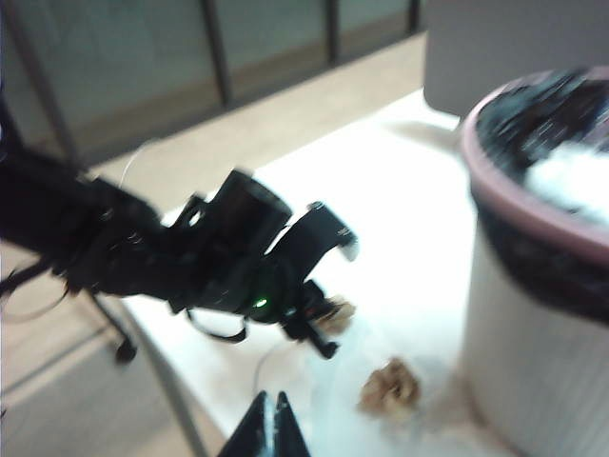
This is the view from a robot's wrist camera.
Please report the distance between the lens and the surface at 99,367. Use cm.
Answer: around 143.4 centimeters
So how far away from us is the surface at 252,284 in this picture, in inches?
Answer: around 14.1 inches
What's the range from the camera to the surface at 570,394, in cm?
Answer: around 30.0 centimeters
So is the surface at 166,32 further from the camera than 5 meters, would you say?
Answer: no
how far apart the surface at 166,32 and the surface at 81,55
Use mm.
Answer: around 509 millimeters
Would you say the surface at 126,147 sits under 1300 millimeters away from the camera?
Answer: no
